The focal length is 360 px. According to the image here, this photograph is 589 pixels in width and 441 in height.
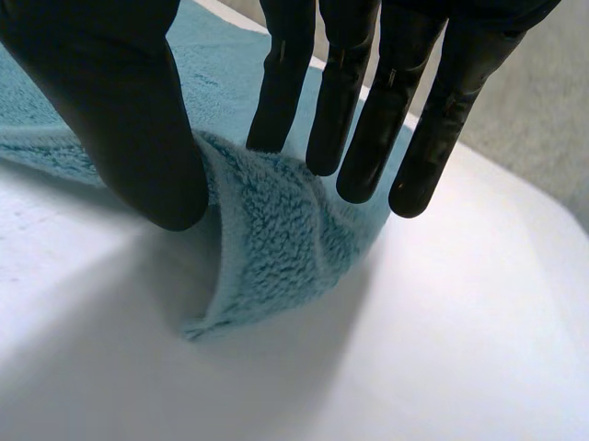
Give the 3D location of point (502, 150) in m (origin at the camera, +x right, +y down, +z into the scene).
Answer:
(0.337, -0.107, 0.572)

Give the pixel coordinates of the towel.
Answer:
[277,239]

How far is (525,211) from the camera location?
0.466 m

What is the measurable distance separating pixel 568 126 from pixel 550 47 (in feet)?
0.384

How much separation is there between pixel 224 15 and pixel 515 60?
44.3 cm

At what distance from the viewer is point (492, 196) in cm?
46.4

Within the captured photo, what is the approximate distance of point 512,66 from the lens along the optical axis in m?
0.520

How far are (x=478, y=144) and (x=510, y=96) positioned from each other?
82 mm

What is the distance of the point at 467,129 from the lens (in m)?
0.575

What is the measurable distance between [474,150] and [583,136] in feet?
0.476

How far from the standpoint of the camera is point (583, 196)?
562 millimetres

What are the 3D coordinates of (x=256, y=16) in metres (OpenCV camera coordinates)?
(-0.060, -0.345, 0.617)

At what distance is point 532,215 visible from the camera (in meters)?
0.465

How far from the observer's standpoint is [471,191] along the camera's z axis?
44.5cm

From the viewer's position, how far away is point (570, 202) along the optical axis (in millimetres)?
572
